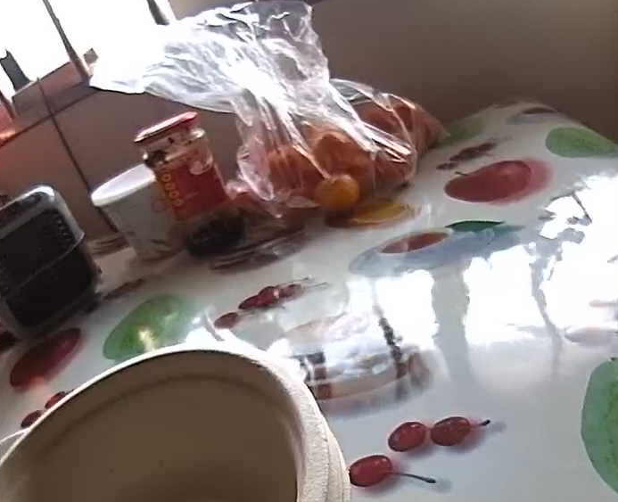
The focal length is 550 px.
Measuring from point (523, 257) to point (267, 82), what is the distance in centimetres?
32.1

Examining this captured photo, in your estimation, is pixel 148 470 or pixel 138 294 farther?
pixel 138 294

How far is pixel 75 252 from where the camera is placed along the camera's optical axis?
52.7 cm

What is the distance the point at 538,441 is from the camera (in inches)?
8.51

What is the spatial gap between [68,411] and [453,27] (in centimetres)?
67.3

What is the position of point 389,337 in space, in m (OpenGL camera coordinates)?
(0.048, -0.050, -0.320)

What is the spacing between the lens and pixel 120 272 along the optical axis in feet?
1.947

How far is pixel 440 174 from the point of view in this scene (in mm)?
534

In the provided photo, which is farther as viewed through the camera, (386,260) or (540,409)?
(386,260)

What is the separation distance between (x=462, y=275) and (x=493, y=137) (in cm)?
27.4

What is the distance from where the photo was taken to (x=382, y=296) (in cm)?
36.3

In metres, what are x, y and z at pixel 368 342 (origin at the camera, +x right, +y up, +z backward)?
(0.035, -0.054, -0.320)

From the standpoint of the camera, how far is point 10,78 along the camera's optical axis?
0.755 metres

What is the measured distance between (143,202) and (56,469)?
0.408 m

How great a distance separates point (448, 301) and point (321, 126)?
25.2 centimetres

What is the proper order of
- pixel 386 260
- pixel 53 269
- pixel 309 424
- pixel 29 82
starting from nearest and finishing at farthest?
pixel 309 424, pixel 386 260, pixel 53 269, pixel 29 82

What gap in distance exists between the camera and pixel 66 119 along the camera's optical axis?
763mm

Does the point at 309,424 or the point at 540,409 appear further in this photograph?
the point at 540,409

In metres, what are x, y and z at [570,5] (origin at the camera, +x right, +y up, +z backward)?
(0.351, 0.360, -0.644)

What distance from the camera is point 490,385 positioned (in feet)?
0.843

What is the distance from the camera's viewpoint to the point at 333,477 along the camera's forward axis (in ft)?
0.367

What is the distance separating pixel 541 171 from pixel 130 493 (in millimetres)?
423

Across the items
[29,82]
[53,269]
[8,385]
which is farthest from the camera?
[29,82]
